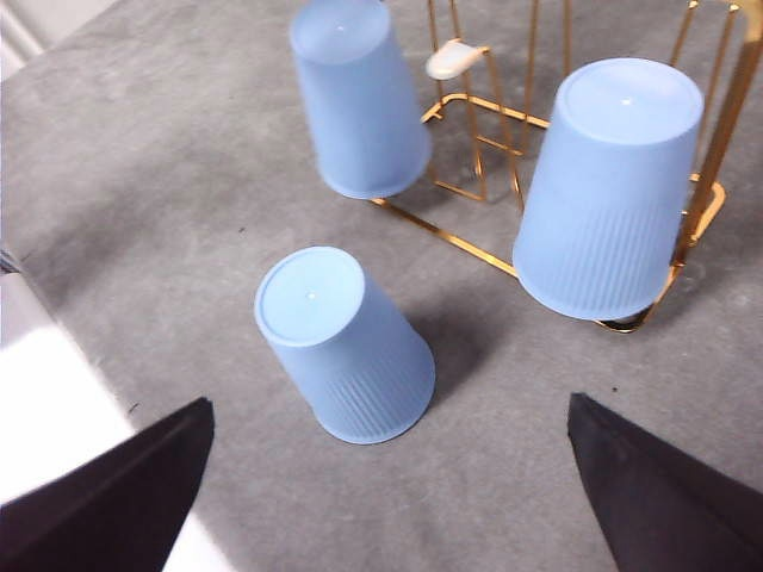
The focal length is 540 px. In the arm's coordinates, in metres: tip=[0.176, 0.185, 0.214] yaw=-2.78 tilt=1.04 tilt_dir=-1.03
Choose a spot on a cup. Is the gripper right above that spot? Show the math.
Cup: pixel (343, 343)
Going straight down, the gripper lands at: (498, 564)
Gap right in the picture ≈ -0.049 m
Gap up in the picture ≈ 0.075 m
Picture right, in the arm's axes = (cos(yaw), sin(yaw)) = (cos(-2.78), sin(-2.78)) = (-0.935, -0.354)
Picture up, in the arm's axes = (-sin(yaw), cos(yaw)) = (0.354, -0.935)
Move = gap right · picture right + gap up · picture up = -0.049 · (-0.935, -0.354) + 0.075 · (0.354, -0.935) = (0.072, -0.053) m
New position = tip + move = (0.176, 0.185) + (0.072, -0.053) = (0.248, 0.132) m
Distance to move = √(0.072² + (-0.053)²) = 0.089 m
Lined up (within 0.02 m)? 0.089 ≥ 0.02, so no
